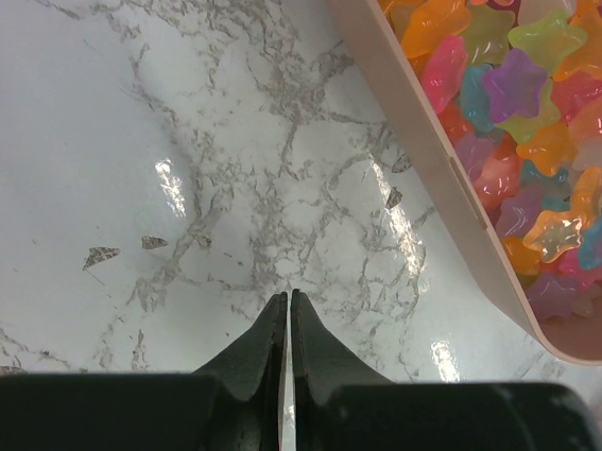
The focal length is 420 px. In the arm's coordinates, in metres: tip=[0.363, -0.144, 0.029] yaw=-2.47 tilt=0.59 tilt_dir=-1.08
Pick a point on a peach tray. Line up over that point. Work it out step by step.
Peach tray: at (595, 341)
Going straight down, the gripper lands at: (283, 285)
Offset right in the image ≈ 0.115 m
Offset up in the image ≈ -0.016 m
Image right, in the arm's axes = (cos(yaw), sin(yaw)) = (cos(-2.47), sin(-2.47)) = (-0.783, -0.622)
Image up, in the arm's axes = (-sin(yaw), cos(yaw)) = (0.622, -0.783)
Move = offset right × image right + offset up × image up = 0.115 × (-0.783, -0.622) + (-0.016) × (0.622, -0.783) = (-0.100, -0.059) m
Target = tip + move = (0.363, -0.144) + (-0.100, -0.059) = (0.263, -0.203) m
Length of the move = √((-0.100)² + (-0.059)²) = 0.116 m
Lined up already (within 0.02 m)? 0.116 ≥ 0.02, so no
